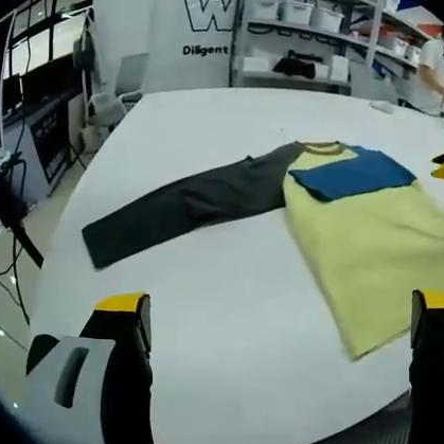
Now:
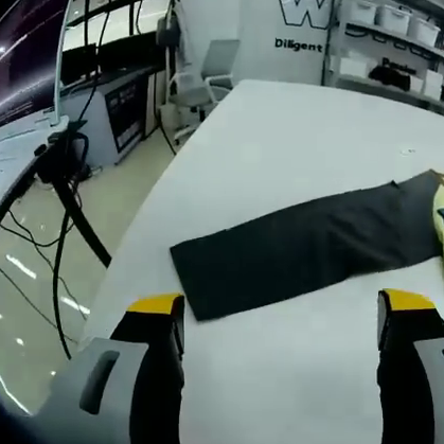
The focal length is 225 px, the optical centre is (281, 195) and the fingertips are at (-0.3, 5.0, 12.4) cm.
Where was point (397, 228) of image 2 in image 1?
[245, 190]
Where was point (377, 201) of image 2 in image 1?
[230, 174]
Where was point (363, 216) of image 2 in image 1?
[214, 186]
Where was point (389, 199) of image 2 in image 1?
[242, 170]
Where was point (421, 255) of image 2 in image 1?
[264, 208]
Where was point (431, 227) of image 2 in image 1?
[280, 185]
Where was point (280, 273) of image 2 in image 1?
[149, 232]
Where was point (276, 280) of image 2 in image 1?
[146, 237]
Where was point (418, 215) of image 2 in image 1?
[268, 178]
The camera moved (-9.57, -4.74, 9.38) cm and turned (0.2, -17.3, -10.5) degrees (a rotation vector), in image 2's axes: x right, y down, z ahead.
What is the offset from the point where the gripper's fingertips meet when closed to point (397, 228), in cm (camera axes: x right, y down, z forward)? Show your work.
In image 1: (245, 190)
Lens distortion: too large to triangulate
Estimated depth ≈ 25.2 cm
Right of the camera ≈ 14.5 cm
Down from the camera ≈ 4.1 cm
From the fingertips = (right, down, depth) - fingertips = (14.5, 4.1, 25.2) - (-0.3, 5.0, 12.4) = (14.8, -0.9, 12.8) cm
Between the fingers? no
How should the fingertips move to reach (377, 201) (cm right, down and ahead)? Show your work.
In image 1: (230, 174)
Lens distortion: too large to triangulate
Estimated depth ≈ 28.9 cm
Right of the camera ≈ 13.2 cm
Down from the camera ≈ 0.9 cm
From the fingertips = (right, down, depth) - fingertips = (13.2, 0.9, 28.9) - (-0.3, 5.0, 12.4) = (13.5, -4.1, 16.5) cm
Between the fingers? no
